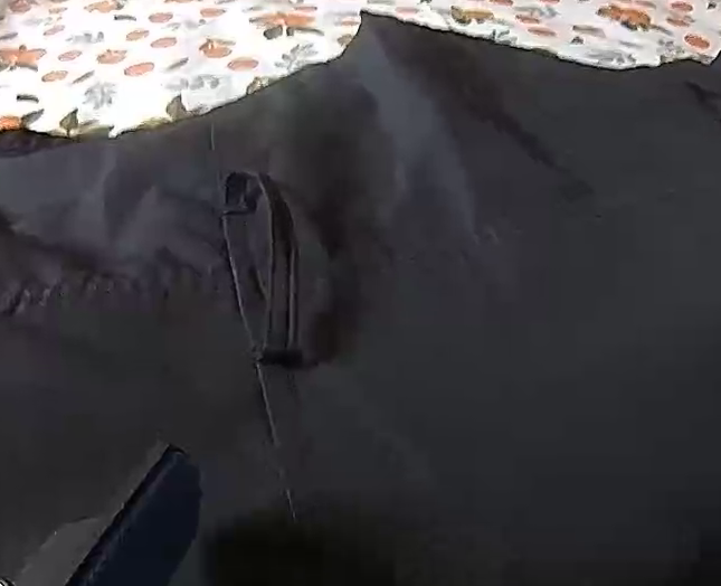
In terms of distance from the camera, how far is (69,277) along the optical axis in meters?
0.208

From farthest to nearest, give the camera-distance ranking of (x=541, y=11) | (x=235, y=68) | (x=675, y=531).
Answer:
1. (x=541, y=11)
2. (x=235, y=68)
3. (x=675, y=531)

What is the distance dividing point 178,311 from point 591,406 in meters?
0.114

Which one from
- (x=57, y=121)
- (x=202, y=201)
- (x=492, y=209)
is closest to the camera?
(x=492, y=209)

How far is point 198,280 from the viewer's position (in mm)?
201

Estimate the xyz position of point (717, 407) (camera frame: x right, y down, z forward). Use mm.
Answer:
(81, 27, 141)

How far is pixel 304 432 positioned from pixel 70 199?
161 mm

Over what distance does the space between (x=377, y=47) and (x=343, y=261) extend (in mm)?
161

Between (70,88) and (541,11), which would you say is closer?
(70,88)

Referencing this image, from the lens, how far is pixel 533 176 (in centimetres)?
22.6

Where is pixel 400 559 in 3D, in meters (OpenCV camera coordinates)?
(0.006, 0.045, 0.110)

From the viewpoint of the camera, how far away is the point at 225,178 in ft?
0.798

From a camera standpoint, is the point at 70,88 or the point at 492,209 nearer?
the point at 492,209

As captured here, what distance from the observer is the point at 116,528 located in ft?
0.303

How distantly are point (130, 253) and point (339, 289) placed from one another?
7.6cm

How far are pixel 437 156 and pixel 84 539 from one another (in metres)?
0.187

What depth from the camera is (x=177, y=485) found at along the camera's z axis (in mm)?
110

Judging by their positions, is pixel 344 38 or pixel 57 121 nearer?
pixel 57 121

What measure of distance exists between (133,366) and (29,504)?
0.177ft

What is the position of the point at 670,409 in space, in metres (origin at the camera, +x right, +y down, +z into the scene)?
(0.069, 0.027, 0.143)

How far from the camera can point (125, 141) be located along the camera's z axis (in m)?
0.286

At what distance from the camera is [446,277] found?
0.626 ft

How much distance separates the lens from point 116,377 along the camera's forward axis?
16.6 centimetres
